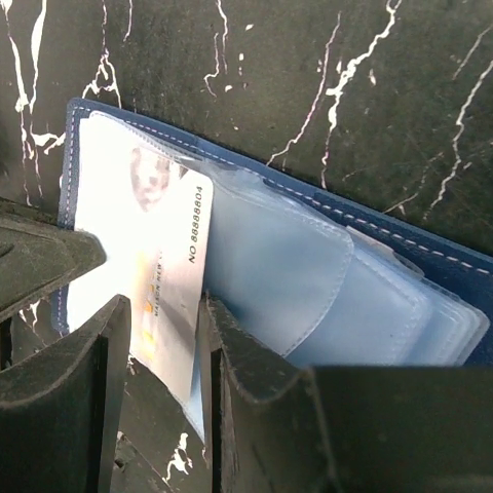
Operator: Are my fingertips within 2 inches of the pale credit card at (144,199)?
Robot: yes
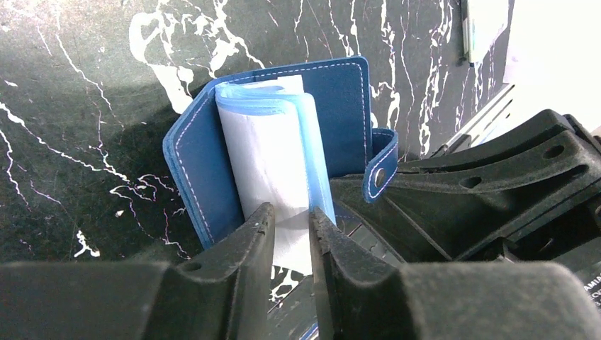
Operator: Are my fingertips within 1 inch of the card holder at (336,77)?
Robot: no
